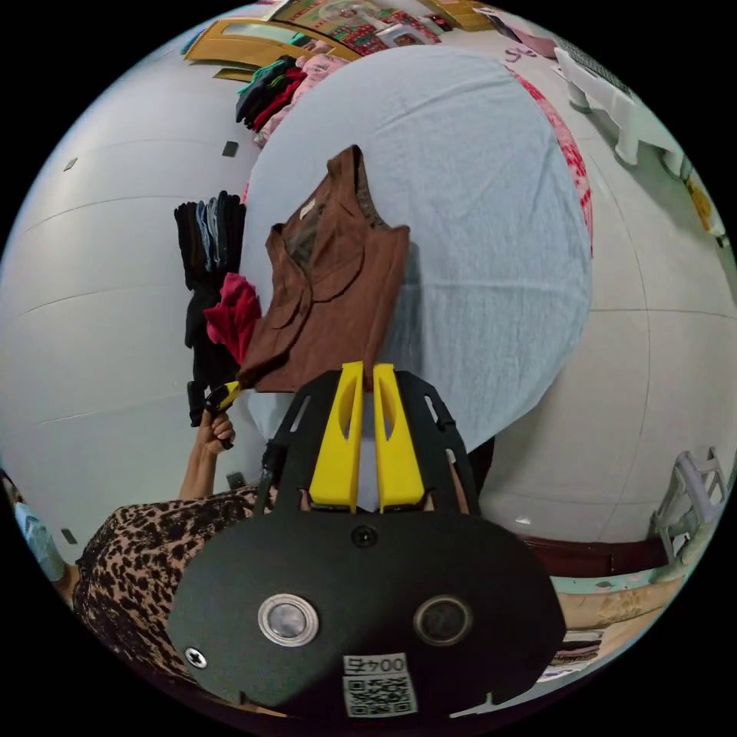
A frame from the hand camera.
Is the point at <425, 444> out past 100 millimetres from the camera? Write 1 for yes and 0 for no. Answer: 0
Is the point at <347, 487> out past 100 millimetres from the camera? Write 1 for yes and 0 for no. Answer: 0
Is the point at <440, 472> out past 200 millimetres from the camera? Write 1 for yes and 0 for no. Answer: 0
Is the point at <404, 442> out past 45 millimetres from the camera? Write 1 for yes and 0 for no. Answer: 1
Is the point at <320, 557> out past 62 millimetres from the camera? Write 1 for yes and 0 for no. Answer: 0
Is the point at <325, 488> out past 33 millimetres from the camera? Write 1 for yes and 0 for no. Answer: 1
